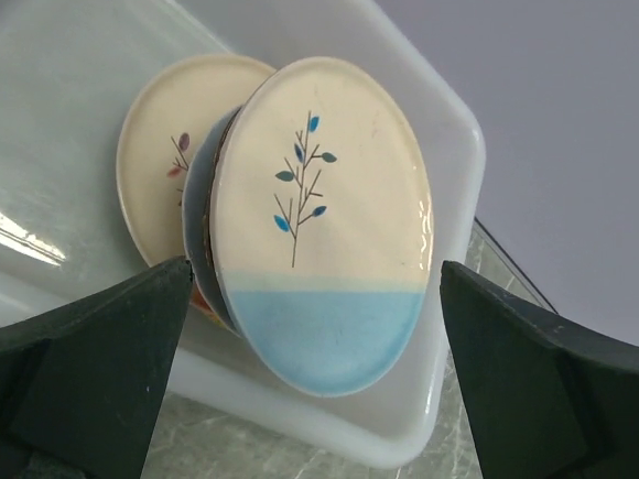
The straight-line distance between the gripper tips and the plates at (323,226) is 11.3cm.
